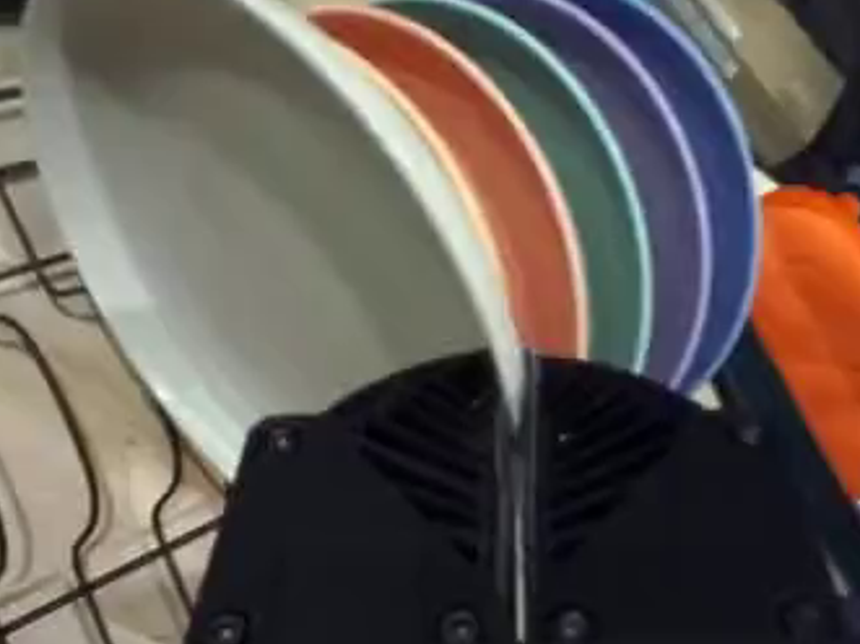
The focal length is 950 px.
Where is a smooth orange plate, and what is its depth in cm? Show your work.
Location: (461, 107)
Edge pixels: (377, 12), (589, 329)
Span in pixels = sqrt((589 - 377)^2 + (329 - 12)^2) = 381 px
Physical span: about 11.1 cm
Depth = focal length * physical span / span in pixels = 950 * 11.1 / 381 = 27.7 cm
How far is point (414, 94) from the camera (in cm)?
27.7
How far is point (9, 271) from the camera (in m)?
0.338
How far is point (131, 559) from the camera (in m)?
0.338
